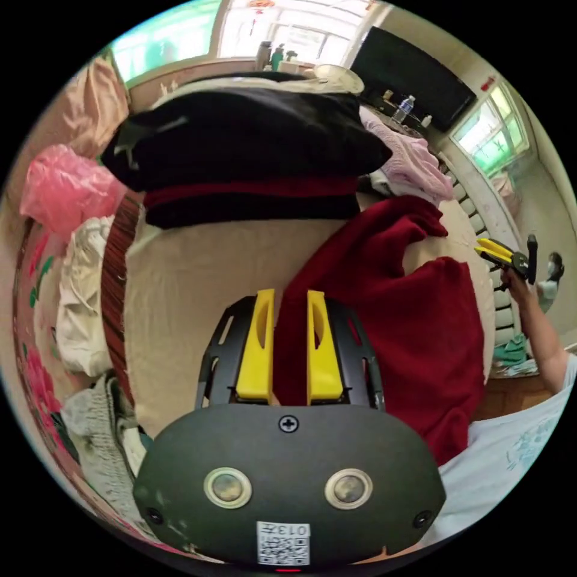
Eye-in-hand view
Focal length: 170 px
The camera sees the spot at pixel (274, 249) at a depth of 9.5in.
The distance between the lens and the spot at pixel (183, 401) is 6.7in.
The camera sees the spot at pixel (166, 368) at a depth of 7.0in.
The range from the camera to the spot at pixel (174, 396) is 6.7in.
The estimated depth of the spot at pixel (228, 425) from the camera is 1.7in.
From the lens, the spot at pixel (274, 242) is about 9.6in away.
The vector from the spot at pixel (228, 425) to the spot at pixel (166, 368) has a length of 8.0in.
